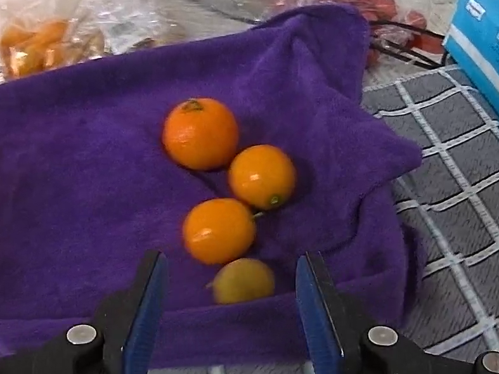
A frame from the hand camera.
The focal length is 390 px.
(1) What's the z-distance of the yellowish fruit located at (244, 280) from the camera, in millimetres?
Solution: approximately 162 millimetres
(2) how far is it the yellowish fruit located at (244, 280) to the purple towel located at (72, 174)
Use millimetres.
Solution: approximately 147 millimetres
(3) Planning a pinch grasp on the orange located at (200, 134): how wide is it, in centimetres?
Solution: approximately 4.6 centimetres
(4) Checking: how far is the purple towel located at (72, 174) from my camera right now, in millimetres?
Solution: approximately 247 millimetres
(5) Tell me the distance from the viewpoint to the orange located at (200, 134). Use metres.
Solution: approximately 0.218 metres
